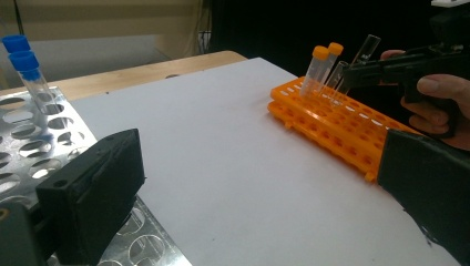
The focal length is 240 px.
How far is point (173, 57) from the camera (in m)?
2.049
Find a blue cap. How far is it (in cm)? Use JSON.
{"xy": [23, 59], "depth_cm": 17.9}
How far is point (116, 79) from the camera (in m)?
0.456
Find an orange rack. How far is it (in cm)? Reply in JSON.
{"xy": [346, 126], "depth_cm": 34.9}
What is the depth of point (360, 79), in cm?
29.5
